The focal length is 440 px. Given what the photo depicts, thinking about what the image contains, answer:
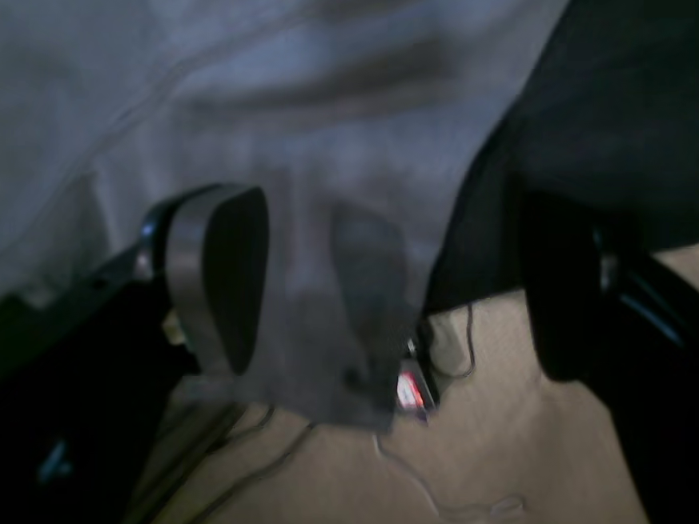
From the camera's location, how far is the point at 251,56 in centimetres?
14.8

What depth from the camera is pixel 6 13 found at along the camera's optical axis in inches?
7.25

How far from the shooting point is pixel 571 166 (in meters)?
0.12

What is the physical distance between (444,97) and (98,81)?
13.4 cm

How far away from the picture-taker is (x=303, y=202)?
143 mm

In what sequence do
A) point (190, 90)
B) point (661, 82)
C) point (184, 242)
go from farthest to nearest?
point (190, 90), point (661, 82), point (184, 242)

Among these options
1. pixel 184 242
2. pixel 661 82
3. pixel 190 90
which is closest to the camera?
pixel 184 242

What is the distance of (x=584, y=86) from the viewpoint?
4.61 inches

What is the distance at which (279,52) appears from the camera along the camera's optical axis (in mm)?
144

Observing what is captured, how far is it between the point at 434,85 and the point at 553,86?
0.113ft

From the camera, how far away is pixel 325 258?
14.0cm

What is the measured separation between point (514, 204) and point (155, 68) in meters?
0.14

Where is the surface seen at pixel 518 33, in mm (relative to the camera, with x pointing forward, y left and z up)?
(119, -48, 65)

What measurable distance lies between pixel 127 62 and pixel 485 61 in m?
0.13

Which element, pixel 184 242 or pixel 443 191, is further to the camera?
pixel 443 191

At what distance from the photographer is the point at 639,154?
4.60 inches

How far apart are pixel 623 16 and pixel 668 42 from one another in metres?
0.01

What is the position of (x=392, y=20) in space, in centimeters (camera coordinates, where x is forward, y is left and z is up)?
(12.9, -1.3, 7.2)

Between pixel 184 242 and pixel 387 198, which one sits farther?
pixel 387 198

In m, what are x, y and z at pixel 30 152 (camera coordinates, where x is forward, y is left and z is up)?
(0.201, 0.137, 0.048)

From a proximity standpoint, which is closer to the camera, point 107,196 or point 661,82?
point 661,82

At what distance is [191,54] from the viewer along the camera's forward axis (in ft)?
0.52

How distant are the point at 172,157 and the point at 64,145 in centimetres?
5.5
